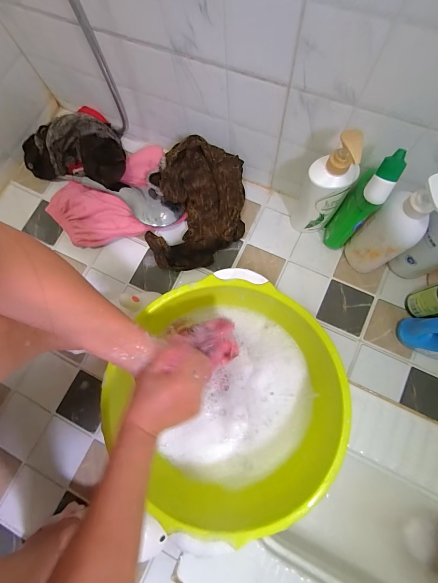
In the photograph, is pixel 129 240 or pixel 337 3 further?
pixel 129 240

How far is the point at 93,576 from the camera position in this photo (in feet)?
0.76

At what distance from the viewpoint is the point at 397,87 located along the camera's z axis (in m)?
0.35

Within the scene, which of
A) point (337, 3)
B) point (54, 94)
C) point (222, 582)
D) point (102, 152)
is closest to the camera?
point (337, 3)

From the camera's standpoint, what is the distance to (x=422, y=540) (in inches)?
24.15

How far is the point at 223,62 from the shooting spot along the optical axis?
416 mm

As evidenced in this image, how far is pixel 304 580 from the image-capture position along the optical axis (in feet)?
1.59

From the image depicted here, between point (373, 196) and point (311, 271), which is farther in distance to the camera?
point (311, 271)

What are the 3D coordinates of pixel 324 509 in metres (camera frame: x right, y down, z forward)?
(0.237, 0.488, 0.616)

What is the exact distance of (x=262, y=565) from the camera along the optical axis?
49.0cm

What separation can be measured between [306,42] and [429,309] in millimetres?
465

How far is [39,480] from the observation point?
1.757ft

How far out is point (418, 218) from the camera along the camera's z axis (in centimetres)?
40.1

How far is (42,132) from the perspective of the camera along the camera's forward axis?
0.62 metres

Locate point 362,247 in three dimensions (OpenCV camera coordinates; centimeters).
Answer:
(27.3, -8.4, 52.1)

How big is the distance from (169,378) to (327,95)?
17.62 inches

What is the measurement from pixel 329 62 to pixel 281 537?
0.79 m

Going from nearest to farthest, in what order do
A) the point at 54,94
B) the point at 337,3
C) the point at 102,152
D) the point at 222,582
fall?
the point at 337,3, the point at 222,582, the point at 102,152, the point at 54,94

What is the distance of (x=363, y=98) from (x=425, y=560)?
35.80 inches

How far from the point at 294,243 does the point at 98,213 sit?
0.45 metres

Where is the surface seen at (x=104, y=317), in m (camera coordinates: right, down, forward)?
(-0.135, 0.031, 0.325)

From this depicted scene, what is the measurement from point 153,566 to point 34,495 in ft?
0.85

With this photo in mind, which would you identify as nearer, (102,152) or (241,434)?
(241,434)
